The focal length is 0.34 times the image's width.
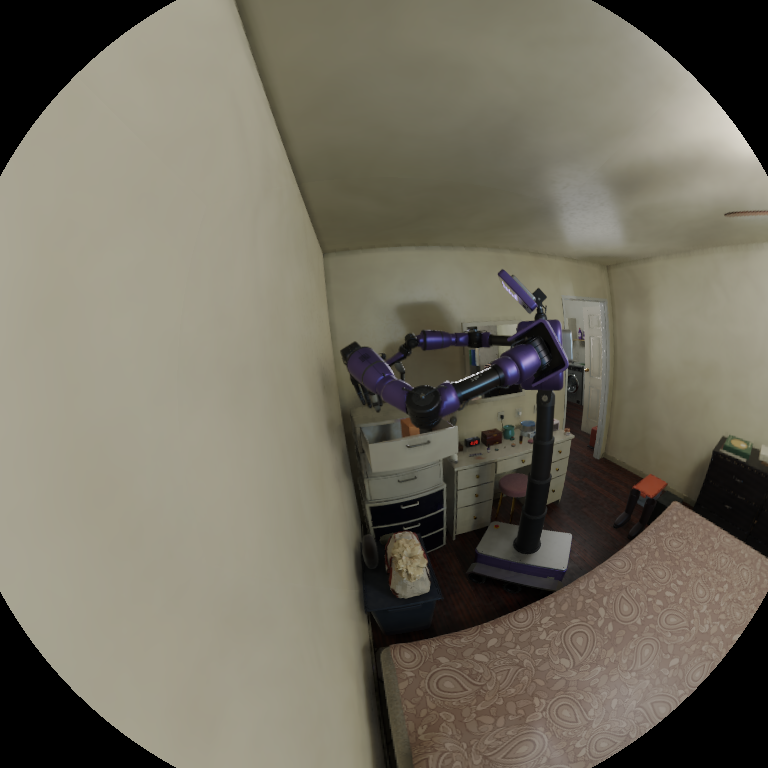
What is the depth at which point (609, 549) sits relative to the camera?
4.105 ft

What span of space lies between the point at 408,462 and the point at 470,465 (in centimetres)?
68.4

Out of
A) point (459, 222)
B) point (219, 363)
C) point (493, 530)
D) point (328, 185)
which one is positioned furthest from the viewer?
point (493, 530)

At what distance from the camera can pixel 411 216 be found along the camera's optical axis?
1.34 metres

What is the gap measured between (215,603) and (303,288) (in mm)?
1018

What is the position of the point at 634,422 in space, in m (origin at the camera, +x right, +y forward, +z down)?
(2.907, 2.045, 0.447)

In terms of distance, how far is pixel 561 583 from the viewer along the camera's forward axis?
3.505 feet

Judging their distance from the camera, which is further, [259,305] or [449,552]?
[449,552]

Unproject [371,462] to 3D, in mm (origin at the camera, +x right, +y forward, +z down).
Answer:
(-65, 1329, 409)

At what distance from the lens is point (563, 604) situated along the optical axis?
2.142ft

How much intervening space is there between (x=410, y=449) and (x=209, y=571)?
1.21m

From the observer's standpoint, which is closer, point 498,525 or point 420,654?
point 420,654

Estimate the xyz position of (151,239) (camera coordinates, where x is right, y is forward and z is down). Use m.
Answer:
(-0.216, 0.149, -0.134)

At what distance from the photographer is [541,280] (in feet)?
6.79

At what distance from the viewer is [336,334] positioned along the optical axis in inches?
77.43

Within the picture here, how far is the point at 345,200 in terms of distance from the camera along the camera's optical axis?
1.08 metres

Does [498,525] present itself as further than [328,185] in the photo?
Yes

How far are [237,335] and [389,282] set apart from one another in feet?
5.76

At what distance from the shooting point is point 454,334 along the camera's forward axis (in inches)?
69.04

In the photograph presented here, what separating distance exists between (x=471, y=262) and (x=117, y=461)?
7.709 ft

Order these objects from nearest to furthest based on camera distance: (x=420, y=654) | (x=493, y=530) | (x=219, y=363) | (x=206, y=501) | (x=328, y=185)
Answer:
(x=206, y=501)
(x=219, y=363)
(x=420, y=654)
(x=328, y=185)
(x=493, y=530)

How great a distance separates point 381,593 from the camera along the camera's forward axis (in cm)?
108.5

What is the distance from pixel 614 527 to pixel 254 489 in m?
2.72
